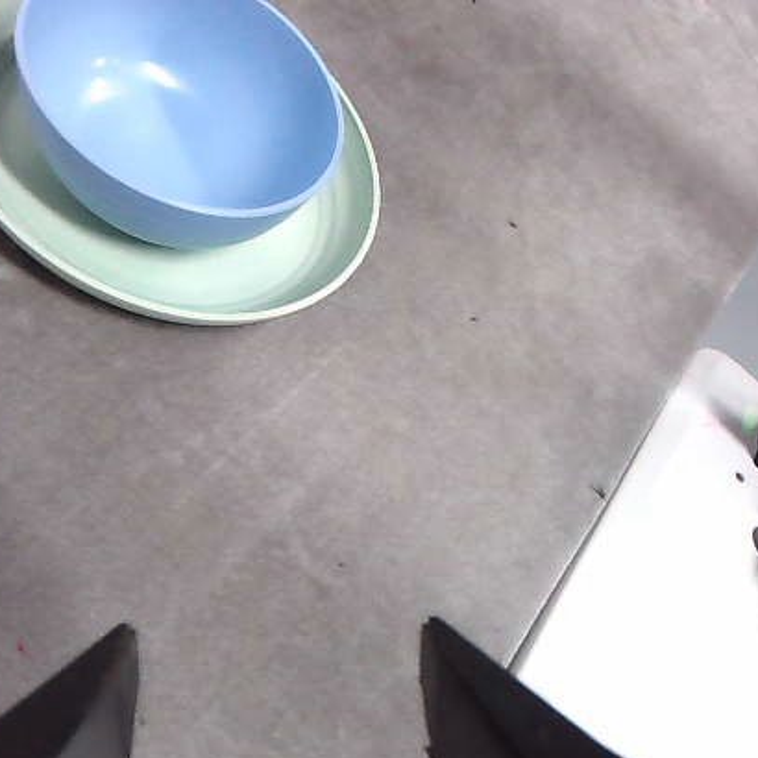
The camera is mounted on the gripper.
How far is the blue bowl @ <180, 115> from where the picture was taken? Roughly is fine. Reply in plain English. Seen from the camera, the blue bowl @ <180, 115> lies at a depth of 401 millimeters.
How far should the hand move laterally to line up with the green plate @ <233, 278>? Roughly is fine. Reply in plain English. Compared with the fingertips, the green plate @ <233, 278> sits off to the side by 23 millimeters to the left.
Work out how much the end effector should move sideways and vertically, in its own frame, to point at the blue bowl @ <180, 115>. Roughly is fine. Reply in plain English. The in-plane displacement from the gripper axis to the blue bowl @ <180, 115> amounts to 49 millimeters to the left and 78 millimeters up.
